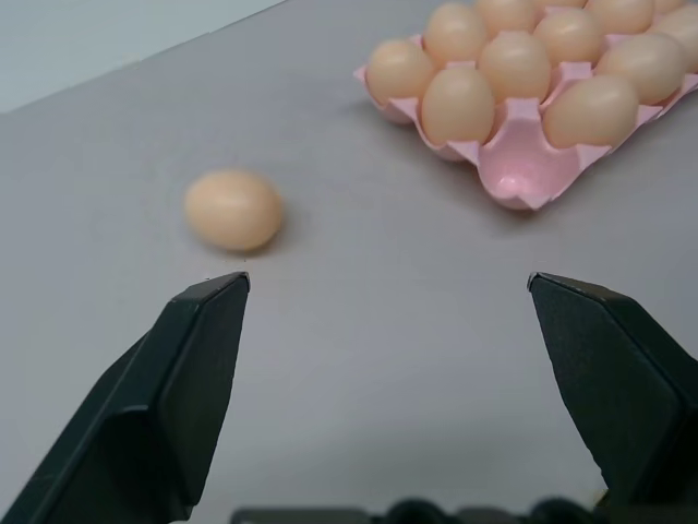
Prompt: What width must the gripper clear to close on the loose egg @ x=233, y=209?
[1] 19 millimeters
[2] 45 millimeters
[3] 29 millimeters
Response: 2

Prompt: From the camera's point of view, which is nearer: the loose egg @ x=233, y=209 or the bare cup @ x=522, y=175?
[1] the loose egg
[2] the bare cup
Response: 1

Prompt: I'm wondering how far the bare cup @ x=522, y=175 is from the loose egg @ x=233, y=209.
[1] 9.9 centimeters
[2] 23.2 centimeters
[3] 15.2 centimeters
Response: 3

